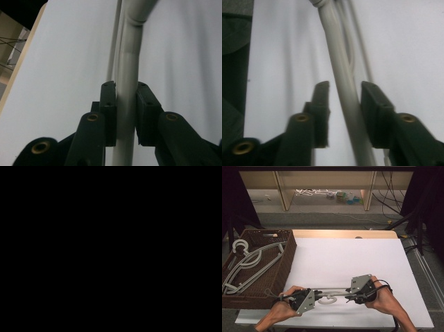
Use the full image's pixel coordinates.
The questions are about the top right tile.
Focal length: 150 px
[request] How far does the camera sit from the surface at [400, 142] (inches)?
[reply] about 2.4 in
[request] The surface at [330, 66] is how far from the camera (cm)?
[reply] about 21.8 cm
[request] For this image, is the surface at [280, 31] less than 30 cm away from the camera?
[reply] yes
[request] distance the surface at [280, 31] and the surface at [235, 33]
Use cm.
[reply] about 11.7 cm
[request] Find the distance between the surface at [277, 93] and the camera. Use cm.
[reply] about 19.2 cm
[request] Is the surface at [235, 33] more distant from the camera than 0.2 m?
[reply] yes
